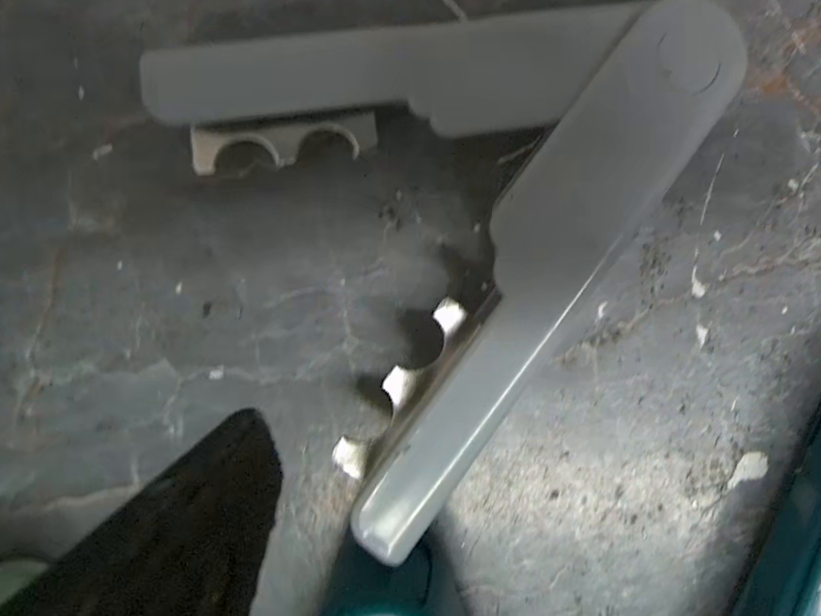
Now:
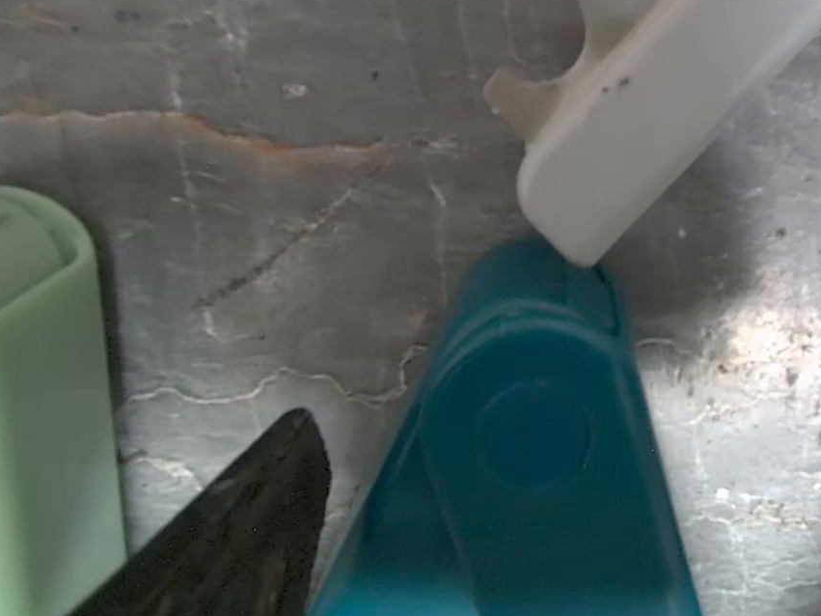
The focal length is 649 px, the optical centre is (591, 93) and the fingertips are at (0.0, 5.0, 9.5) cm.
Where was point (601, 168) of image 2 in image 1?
[402, 501]
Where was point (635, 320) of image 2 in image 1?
[458, 578]
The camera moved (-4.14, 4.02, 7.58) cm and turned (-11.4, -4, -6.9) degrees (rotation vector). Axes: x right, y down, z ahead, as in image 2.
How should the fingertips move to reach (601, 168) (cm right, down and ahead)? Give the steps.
In image 1: (402, 501)
Lens distortion: small
Corrected for the turn = (402, 501) rotated by (11.4, 4, 6.9) degrees = (430, 314)
Shift in x = 430 - 601 = -171 px
Pixels from centre = 430 - 591 = -161 px
Depth = (focal length · move right - pixels from centre · move ahead) / shift = (649 · (-4.14) - (-161) · 7.58) / (-171) = (-2686.86 - (-1220.38)) / (-171) = -1466.48 / (-171) = 8.6 cm
Right of the camera = (x - centre x) · depth / focal length = (601 - 591) · 8.6 / 649 = 0.1 cm
Down from the camera = (y - centre y) · depth / focal length = (168 - 93) · 8.6 / 649 = 1.0 cm
Offset = (right, down, depth) - fingertips = (0.1, 1.0, 8.6) - (0.0, 5.0, 9.5) = (0.1, -4.0, -0.9) cm
Between the fingers? no
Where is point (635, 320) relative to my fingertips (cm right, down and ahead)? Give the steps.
In image 1: (458, 578)
Lens distortion: small
Corrected for the turn = (458, 578) rotated by (11.4, 4, 6.9) degrees = (474, 382)
Shift in x = 474 - 635 = -161 px
Pixels from centre = 474 - 591 = -117 px
Depth = (focal length · move right - pixels from centre · move ahead) / shift = (649 · (-4.14) - (-117) · 7.58) / (-161) = (-2686.86 - (-886.86)) / (-161) = -1800 / (-161) = 11.2 cm
Right of the camera ≈ 0.8 cm
Down from the camera ≈ 3.7 cm
Offset = (right, down, depth) - fingertips = (0.8, 3.7, 11.2) - (0.0, 5.0, 9.5) = (0.8, -1.3, 1.7) cm
Between the fingers? no
